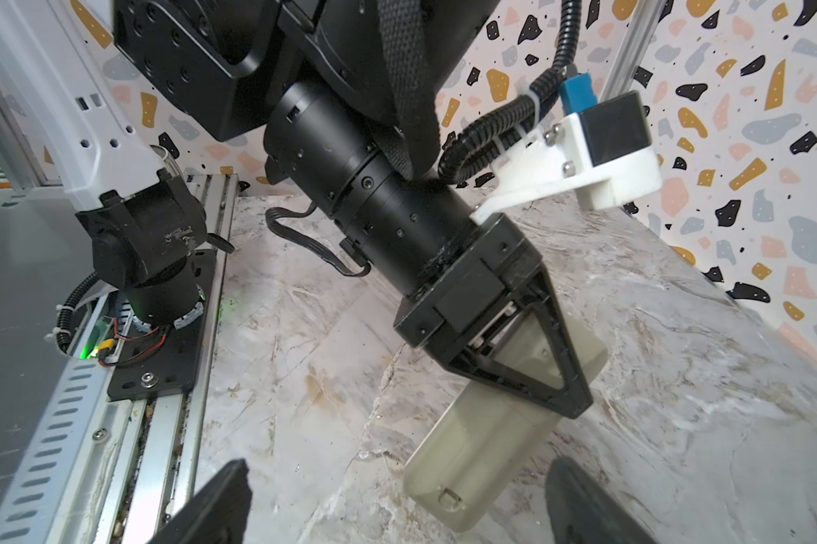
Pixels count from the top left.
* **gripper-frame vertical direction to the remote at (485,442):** down
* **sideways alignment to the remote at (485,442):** right: 5 centimeters
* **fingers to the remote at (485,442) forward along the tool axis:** 7 centimeters
